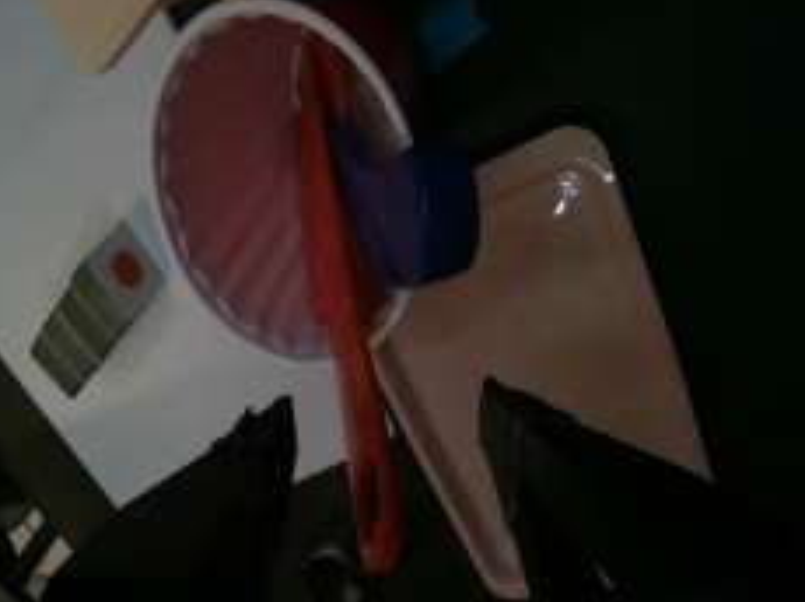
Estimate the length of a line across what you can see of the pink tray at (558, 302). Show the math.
Physical size ≈ 15.0 cm
Edge pixels: (404, 430), (655, 304)
Apparent size = √((655 - 404)² + (430 - 304)²) = 281 px
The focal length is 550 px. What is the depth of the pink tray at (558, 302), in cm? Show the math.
Depth = focal length × physical size / apparent size = 550 × 15.0 / 281 = 29.4 cm
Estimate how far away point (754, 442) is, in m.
0.294
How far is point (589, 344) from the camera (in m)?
0.296
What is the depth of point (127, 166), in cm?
32.2
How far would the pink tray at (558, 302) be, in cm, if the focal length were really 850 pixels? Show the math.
Depth = focal length × physical size / apparent size = 850 × 15.0 / 281 = 45.4 cm
